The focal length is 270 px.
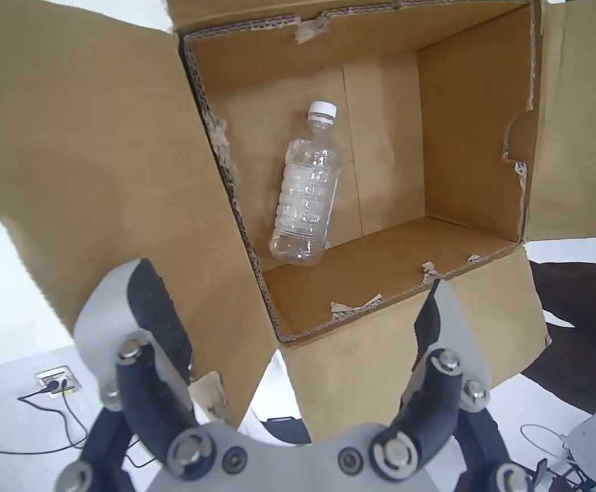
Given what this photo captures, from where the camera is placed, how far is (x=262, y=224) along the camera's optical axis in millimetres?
362

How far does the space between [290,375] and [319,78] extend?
329 millimetres

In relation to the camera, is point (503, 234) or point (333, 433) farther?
point (503, 234)

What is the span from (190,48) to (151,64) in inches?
1.64

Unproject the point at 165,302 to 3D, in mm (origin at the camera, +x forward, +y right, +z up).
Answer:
(105, -53, -22)

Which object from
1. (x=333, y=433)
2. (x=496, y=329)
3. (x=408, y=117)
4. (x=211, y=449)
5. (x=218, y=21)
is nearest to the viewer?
(x=211, y=449)

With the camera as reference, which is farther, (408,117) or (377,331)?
(408,117)

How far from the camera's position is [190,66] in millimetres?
166

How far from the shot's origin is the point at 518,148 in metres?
0.281

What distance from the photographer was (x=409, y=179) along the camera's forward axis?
41.3 centimetres

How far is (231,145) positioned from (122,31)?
206 mm

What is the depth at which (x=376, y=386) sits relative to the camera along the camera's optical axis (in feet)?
0.803

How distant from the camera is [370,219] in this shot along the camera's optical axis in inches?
16.25

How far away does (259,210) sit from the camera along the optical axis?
356 mm

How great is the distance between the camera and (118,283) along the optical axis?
9.2 centimetres

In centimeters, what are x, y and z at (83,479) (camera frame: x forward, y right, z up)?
(6.0, -5.6, -6.0)

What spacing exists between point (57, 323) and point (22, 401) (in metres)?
1.023

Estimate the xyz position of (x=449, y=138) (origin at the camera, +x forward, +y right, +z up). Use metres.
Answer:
(0.357, 0.195, 0.138)

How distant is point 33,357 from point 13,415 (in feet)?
0.918

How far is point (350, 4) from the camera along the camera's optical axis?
0.601ft

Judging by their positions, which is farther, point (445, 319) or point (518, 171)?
point (518, 171)

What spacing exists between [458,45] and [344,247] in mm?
265

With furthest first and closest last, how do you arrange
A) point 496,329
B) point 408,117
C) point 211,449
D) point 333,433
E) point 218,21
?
point 408,117 > point 496,329 > point 333,433 > point 218,21 > point 211,449
